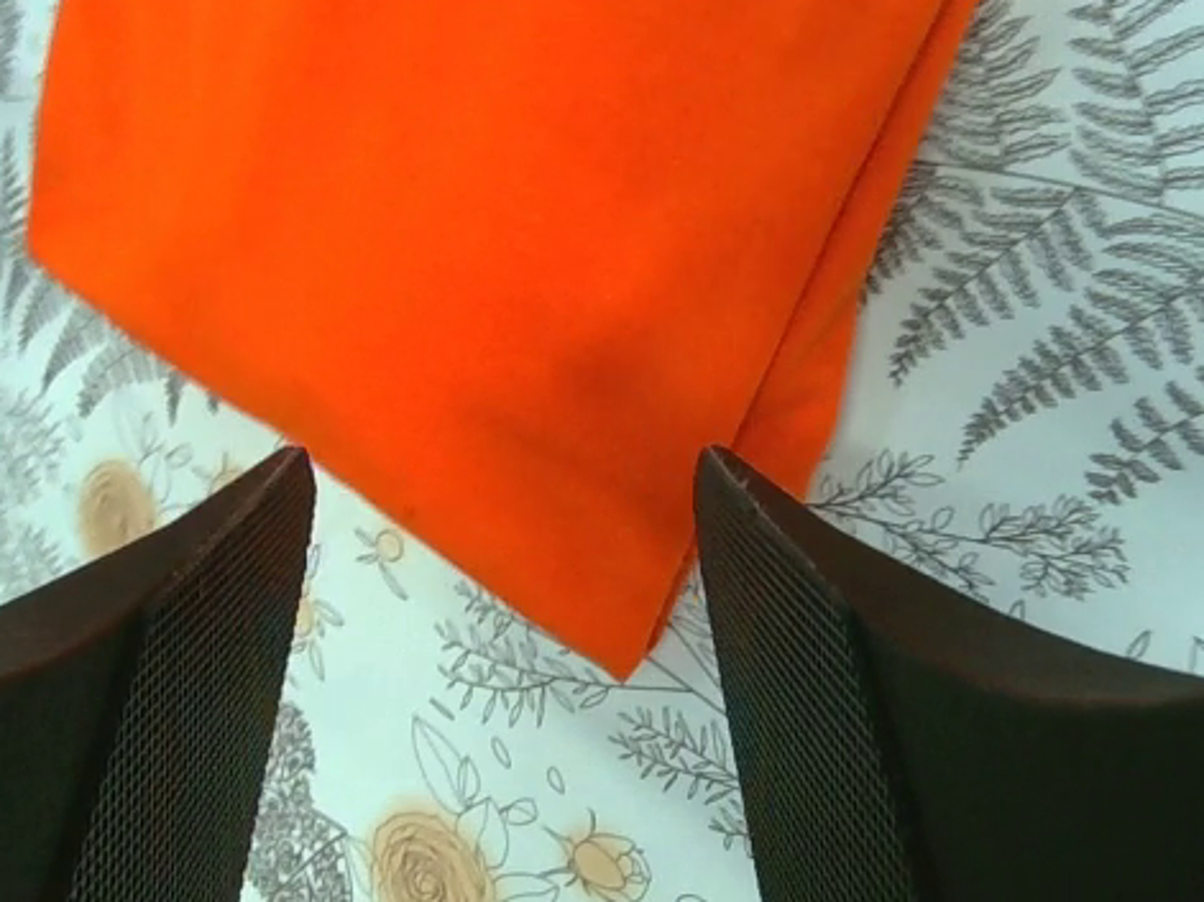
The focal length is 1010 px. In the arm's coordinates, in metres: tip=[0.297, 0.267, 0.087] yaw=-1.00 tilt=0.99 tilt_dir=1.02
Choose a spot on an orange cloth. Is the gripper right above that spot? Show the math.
Orange cloth: at (499, 60)
Going straight down, the gripper lands at: (638, 439)
Error right in the picture ≈ -0.025 m
Error up in the picture ≈ 0.072 m
Picture right, in the arm's axes = (cos(yaw), sin(yaw)) = (cos(-1.00), sin(-1.00)) = (0.540, -0.841)
Picture up, in the arm's axes = (-sin(yaw), cos(yaw)) = (0.841, 0.540)
Move = error right × picture right + error up × picture up = -0.025 × (0.540, -0.841) + 0.072 × (0.841, 0.540) = (0.047, 0.060) m
Target = tip + move = (0.297, 0.267) + (0.047, 0.060) = (0.344, 0.327) m
Length of the move = √(0.047² + 0.060²) = 0.076 m
Lined up (within 0.02 m)? 0.076 ≥ 0.02, so no
